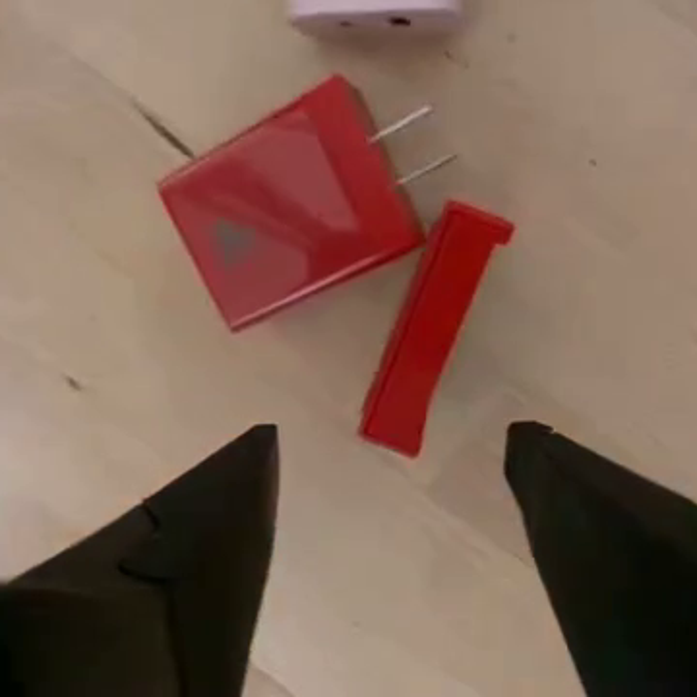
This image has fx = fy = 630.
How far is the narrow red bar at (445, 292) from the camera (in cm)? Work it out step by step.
Physical size ≈ 6.2 cm
Edges: (380, 444), (481, 209)
Apparent size = √((481 − 380)² + (444 − 209)²) = 256 px
Distance = focal length × physical size ÷ apparent size = 630 × 6.2 ÷ 256 = 15.3 cm
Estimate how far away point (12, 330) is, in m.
0.210
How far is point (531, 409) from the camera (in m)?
0.180
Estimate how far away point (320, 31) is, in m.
0.164
